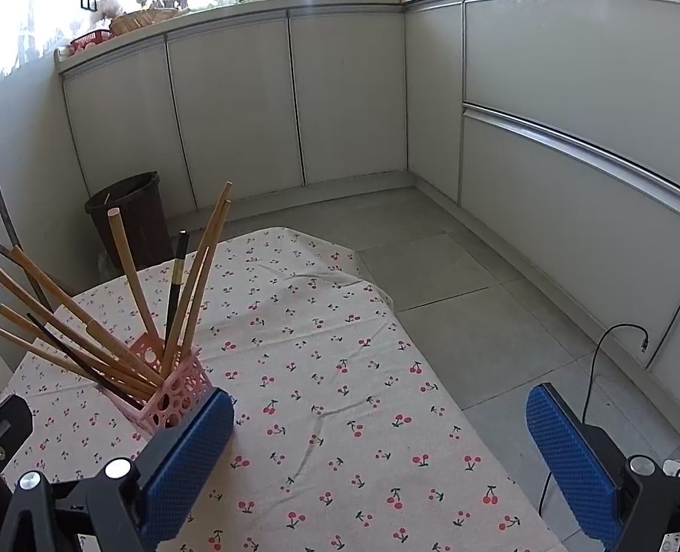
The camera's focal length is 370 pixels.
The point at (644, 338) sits 474 millimetres from the camera.
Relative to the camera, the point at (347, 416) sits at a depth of 320 millimetres.
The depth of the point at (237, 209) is 1298 millimetres.
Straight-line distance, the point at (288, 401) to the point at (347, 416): 61 millimetres.
